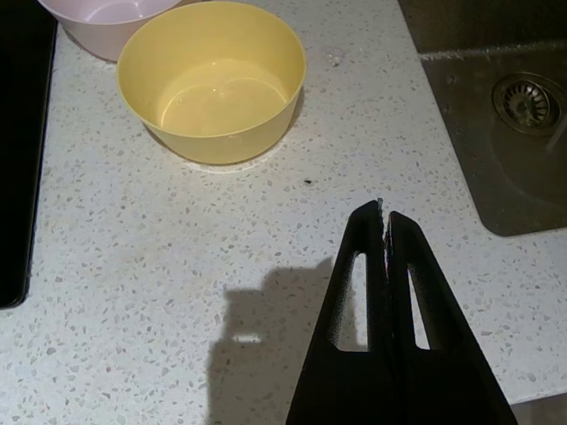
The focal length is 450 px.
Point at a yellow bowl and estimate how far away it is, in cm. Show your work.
Location: (213, 82)
Opposite edges: (157, 16), (280, 138)
Size in pixels = sqrt((280 - 157)**2 + (138 - 16)**2) = 173 px
Actual size ~ 12.1 cm
Distance from the camera = focal length * actual size / size in pixels = 450 * 12.1 / 173 = 31.5 cm
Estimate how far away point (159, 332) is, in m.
0.26
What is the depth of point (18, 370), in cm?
24.6
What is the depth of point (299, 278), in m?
0.28
